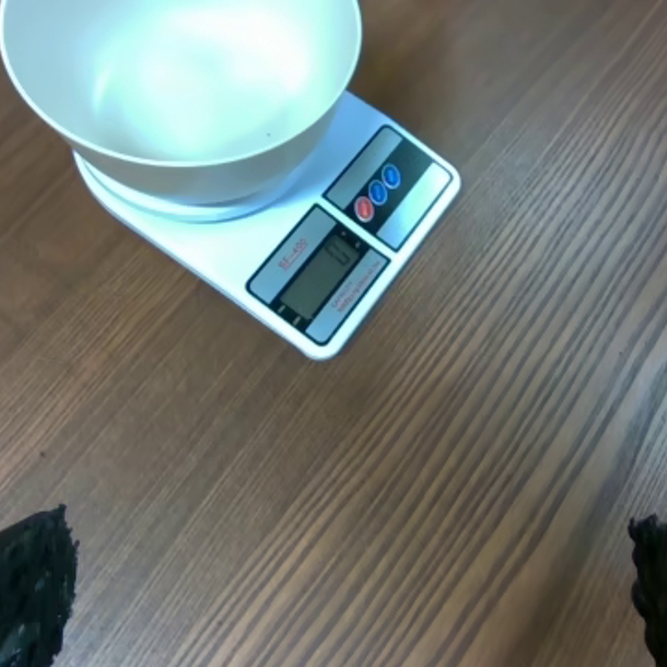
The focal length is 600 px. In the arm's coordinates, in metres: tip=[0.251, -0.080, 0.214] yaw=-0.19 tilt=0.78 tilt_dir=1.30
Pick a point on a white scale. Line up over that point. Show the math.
White scale: pixel (327, 278)
Where the gripper would land: (325, 537)
Error right in the image ~ -0.004 m
Error up in the image ~ 0.138 m
Image right, in the arm's axes = (cos(yaw), sin(yaw)) = (cos(-0.19), sin(-0.19)) = (0.982, -0.189)
Image up, in the arm's axes = (-sin(yaw), cos(yaw)) = (0.189, 0.982)
Move = error right * image right + error up * image up = -0.004 * (0.982, -0.189) + 0.138 * (0.189, 0.982) = (0.022, 0.136) m
Goal = tip + move = (0.251, -0.080) + (0.022, 0.136) = (0.273, 0.056) m
Length of the move = sqrt(0.022**2 + 0.136**2) = 0.138 m
Lined up before moving (within 0.02 m)? 0.138 >= 0.02, so no
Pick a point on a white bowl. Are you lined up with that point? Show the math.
White bowl: pixel (182, 84)
Where the gripper would land: (325, 537)
Error right in the image ~ -0.091 m
Error up in the image ~ 0.246 m
Image right, in the arm's axes = (cos(yaw), sin(yaw)) = (cos(-0.19), sin(-0.19)) = (0.982, -0.189)
Image up, in the arm's axes = (-sin(yaw), cos(yaw)) = (0.189, 0.982)
Move = error right * image right + error up * image up = -0.091 * (0.982, -0.189) + 0.246 * (0.189, 0.982) = (-0.043, 0.259) m
Goal = tip + move = (0.251, -0.080) + (-0.043, 0.259) = (0.208, 0.179) m
Length of the move = sqrt((-0.043)**2 + 0.259**2) = 0.263 m
Lined up (within 0.02 m)? 0.263 >= 0.02, so no
